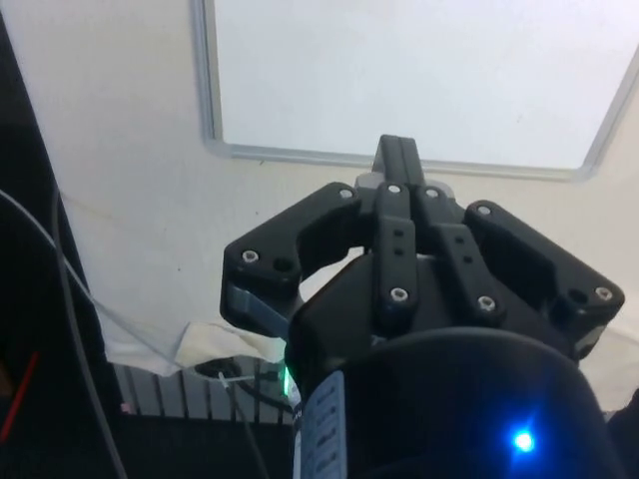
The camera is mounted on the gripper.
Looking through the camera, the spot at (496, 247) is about 17.7 cm away.
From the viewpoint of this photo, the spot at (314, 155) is 62.0 cm away.
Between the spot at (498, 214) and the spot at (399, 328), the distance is 6.6 cm.
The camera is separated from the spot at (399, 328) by 13.4 cm.
